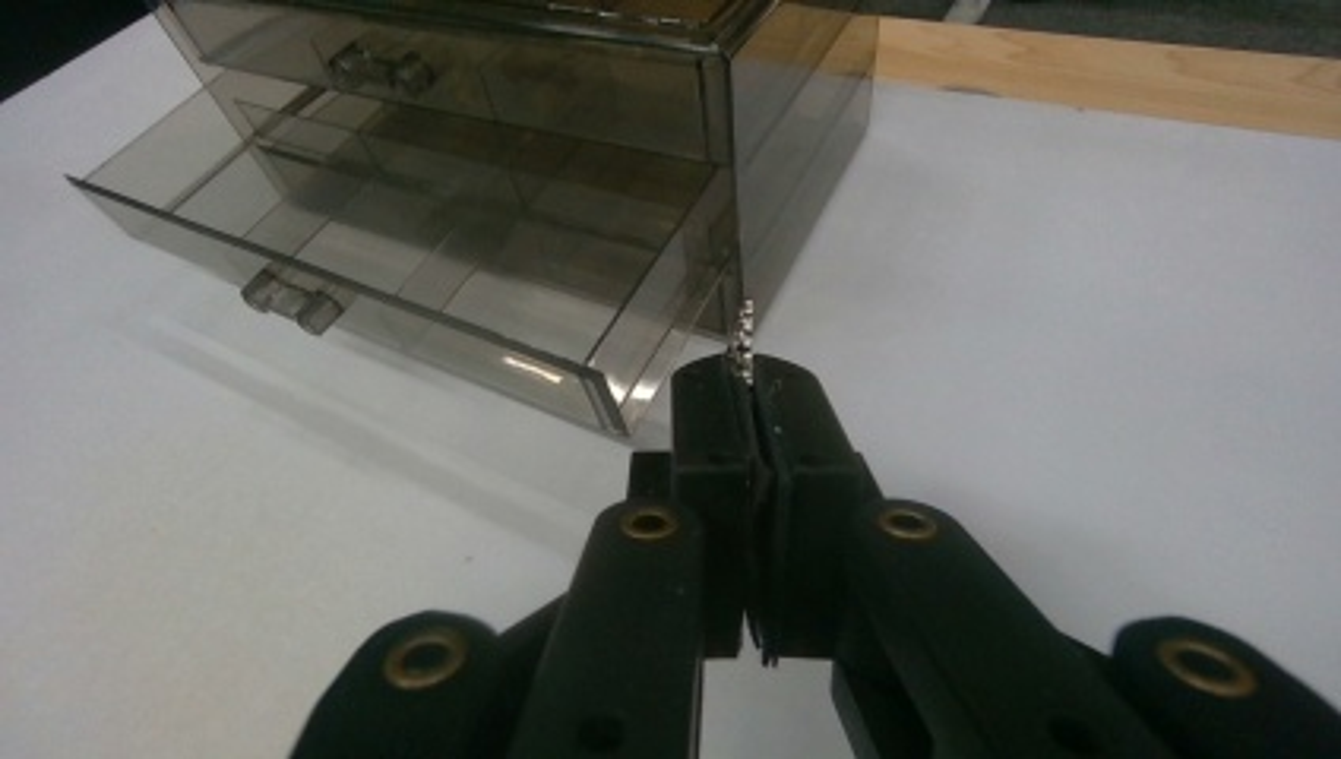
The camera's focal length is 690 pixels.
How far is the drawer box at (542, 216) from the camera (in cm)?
24.8
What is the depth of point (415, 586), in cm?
20.0
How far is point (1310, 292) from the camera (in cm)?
21.9
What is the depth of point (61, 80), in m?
0.451
